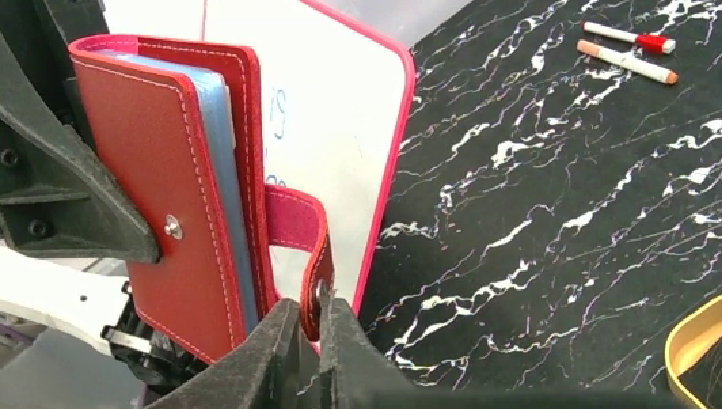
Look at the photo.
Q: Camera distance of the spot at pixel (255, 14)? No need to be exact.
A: 61 cm
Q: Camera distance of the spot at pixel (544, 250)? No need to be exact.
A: 56 cm
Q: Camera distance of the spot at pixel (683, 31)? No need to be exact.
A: 66 cm
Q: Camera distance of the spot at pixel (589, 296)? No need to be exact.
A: 52 cm
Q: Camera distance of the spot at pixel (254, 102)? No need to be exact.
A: 16 cm
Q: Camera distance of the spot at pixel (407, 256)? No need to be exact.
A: 62 cm
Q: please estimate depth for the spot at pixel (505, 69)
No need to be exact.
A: 73 cm
